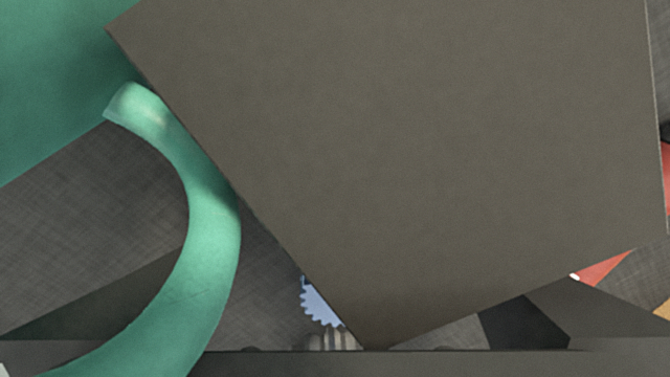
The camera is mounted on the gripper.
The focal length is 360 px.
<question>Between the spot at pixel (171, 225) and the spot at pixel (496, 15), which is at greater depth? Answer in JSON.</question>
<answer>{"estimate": "spot at pixel (171, 225)"}</answer>
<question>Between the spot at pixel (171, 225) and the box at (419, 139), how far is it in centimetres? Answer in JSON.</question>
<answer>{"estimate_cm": 10.5}</answer>
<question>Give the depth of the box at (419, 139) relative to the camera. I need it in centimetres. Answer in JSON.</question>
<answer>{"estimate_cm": 5.6}</answer>
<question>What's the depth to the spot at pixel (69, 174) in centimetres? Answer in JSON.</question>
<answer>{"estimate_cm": 11.8}</answer>
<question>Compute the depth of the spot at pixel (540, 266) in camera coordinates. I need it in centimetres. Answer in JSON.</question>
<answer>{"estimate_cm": 7.0}</answer>
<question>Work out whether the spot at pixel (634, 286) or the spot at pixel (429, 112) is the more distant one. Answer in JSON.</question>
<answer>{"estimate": "spot at pixel (634, 286)"}</answer>
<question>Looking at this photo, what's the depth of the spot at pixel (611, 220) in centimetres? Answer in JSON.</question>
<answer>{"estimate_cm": 6.6}</answer>
